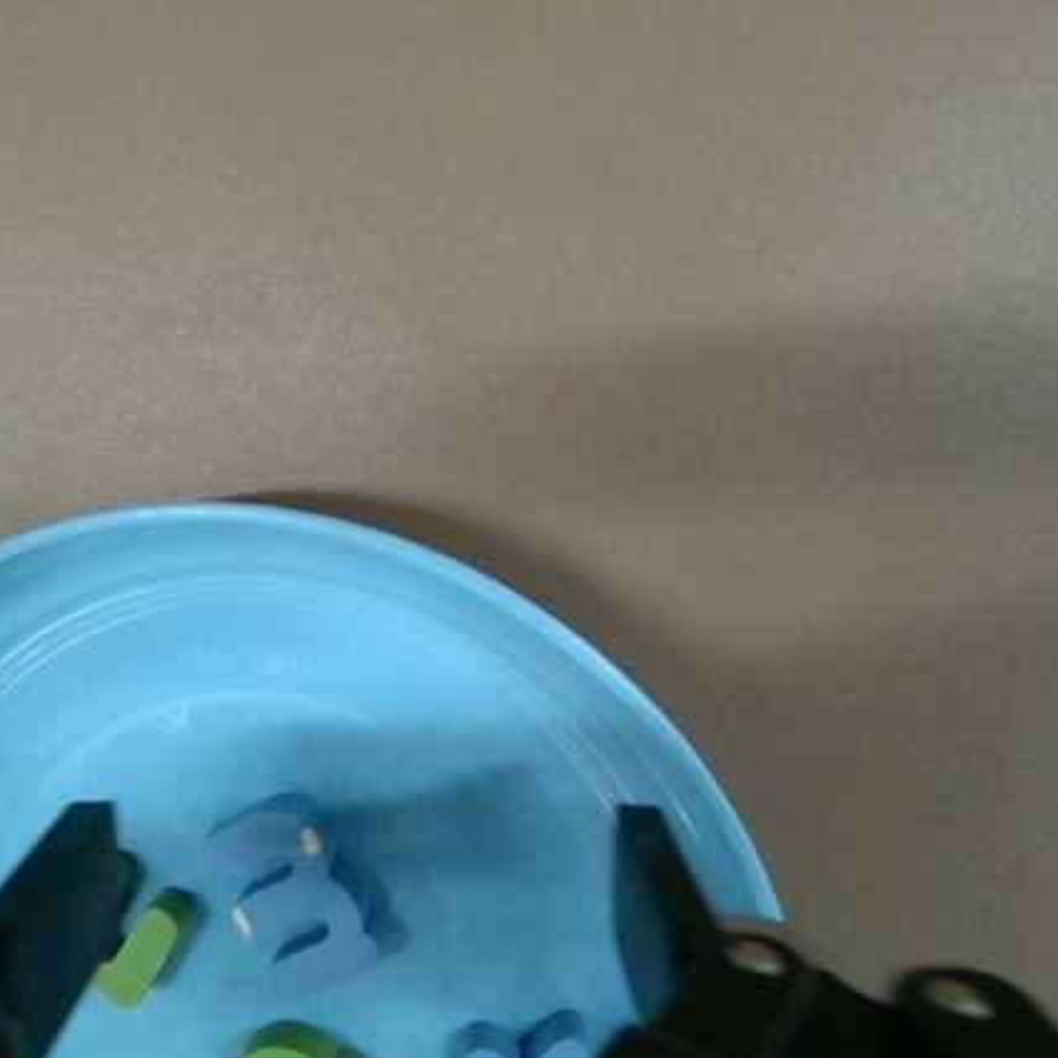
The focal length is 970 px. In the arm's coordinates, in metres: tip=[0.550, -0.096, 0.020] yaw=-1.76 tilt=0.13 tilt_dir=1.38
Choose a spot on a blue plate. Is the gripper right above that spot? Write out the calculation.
Blue plate: at (193, 662)
Spot straight below the gripper: (386, 816)
Error right in the image: about -0.036 m
Error up in the image: about 0.030 m
Image right, in the arm's axes = (cos(yaw), sin(yaw)) = (cos(-1.76), sin(-1.76)) = (-0.188, -0.982)
Image up, in the arm's axes = (-sin(yaw), cos(yaw)) = (0.982, -0.188)
Move = error right * image right + error up * image up = -0.036 * (-0.188, -0.982) + 0.030 * (0.982, -0.188) = (0.036, 0.030) m
New position = tip + move = (0.550, -0.096) + (0.036, 0.030) = (0.586, -0.066) m
Length of the move = sqrt(0.036^2 + 0.030^2) = 0.047 m
Lined up (within 0.02 m)? 0.047 >= 0.02, so no
